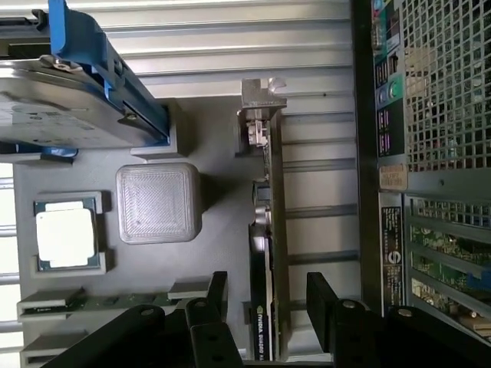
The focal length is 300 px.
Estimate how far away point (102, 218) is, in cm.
23.9
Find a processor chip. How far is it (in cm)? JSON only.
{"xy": [67, 234], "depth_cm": 22.5}
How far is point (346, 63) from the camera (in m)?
0.254
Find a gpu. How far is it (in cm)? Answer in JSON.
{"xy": [268, 253], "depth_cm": 17.3}
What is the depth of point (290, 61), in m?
0.253
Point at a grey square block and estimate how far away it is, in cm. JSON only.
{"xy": [159, 203], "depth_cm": 10.5}
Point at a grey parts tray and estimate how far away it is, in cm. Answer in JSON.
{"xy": [211, 152], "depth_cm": 24.5}
